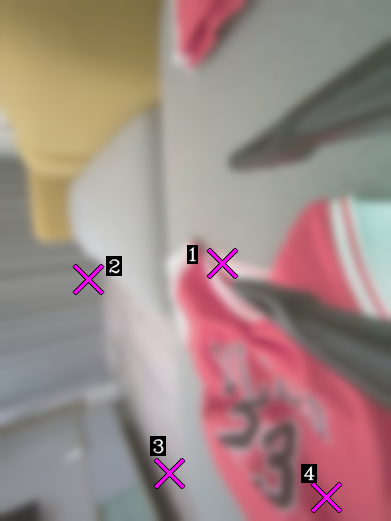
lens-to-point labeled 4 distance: 24.0cm
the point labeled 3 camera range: 212.7cm
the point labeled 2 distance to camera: 387.0cm
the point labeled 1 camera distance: 31.4cm
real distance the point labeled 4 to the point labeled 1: 23.2cm
